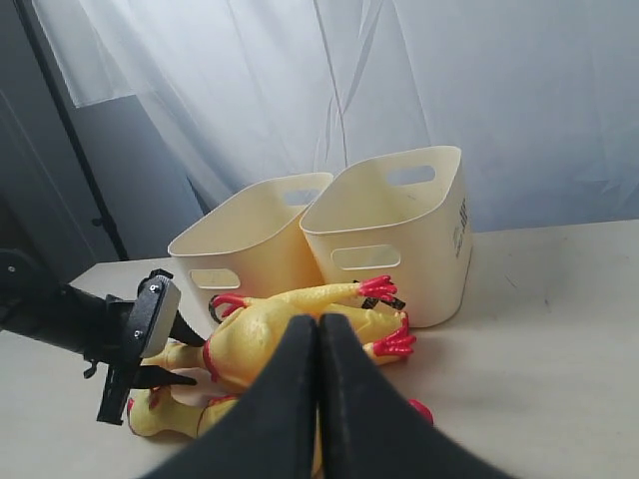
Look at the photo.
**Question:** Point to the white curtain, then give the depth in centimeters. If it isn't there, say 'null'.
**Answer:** (x=399, y=81), 81.0 centimeters

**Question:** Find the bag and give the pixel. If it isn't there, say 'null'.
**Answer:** null

